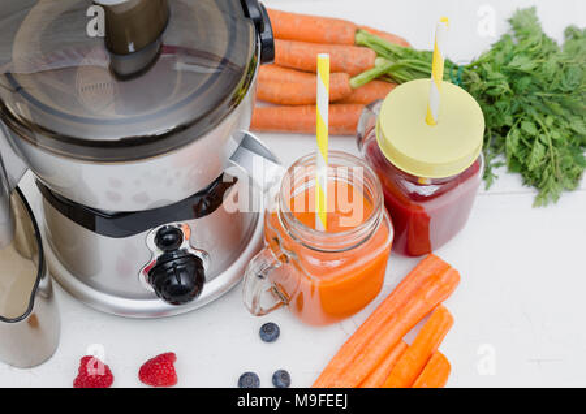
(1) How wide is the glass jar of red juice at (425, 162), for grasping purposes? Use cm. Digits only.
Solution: 7.9
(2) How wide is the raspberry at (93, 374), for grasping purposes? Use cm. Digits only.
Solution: 2.4
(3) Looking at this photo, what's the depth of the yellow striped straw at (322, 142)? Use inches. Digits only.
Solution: 28.5
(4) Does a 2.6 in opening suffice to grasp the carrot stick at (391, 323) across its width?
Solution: yes
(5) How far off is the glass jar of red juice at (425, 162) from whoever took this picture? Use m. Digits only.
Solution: 0.764
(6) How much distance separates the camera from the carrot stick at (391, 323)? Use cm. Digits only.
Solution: 81.1
